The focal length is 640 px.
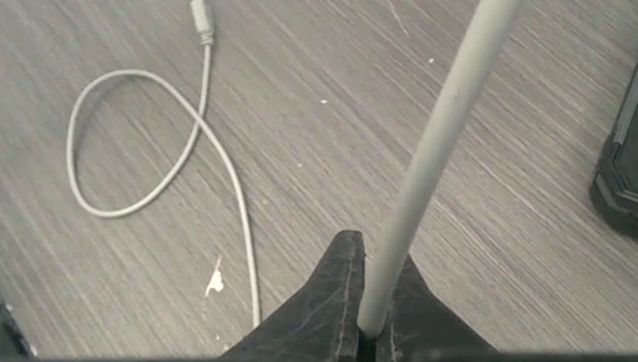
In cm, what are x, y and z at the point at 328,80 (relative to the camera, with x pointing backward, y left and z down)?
(-40.7, -0.7, -6.4)

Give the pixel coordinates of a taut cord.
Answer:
(488,36)

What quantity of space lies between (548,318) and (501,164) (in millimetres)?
92

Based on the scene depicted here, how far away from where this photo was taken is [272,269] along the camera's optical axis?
0.362m

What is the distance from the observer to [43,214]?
0.399 m

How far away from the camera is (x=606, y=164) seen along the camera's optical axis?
30.2cm

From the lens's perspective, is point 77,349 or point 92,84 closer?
point 77,349

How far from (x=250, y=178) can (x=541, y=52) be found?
0.198 metres

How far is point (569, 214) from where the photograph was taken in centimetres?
34.7

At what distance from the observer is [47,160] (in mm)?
415

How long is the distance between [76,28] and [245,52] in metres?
0.124

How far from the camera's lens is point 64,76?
0.441 meters

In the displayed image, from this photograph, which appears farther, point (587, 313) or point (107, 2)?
point (107, 2)

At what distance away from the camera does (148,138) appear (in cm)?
41.0

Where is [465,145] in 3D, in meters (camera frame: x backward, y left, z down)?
(-0.374, -0.088, -0.021)

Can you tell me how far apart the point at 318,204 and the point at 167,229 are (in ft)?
0.291

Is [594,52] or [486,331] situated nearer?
[486,331]

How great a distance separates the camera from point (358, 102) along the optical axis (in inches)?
15.66
